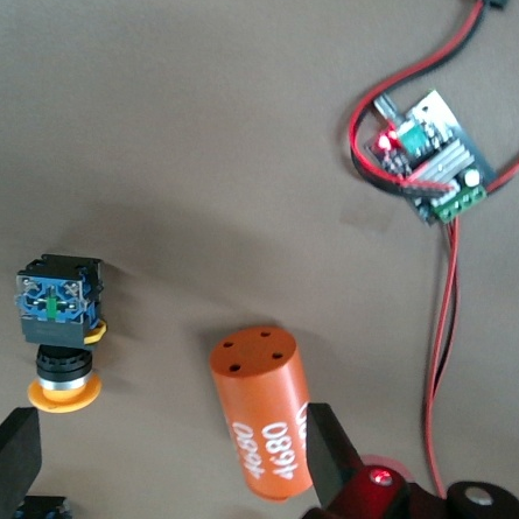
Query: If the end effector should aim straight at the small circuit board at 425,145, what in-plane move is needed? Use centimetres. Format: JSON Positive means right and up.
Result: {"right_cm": 10.5, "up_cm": 10.2}
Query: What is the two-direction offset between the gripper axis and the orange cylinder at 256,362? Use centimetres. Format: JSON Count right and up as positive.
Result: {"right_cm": 3.5, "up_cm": 0.1}
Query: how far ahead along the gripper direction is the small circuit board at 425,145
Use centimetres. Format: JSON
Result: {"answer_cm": 3.9}
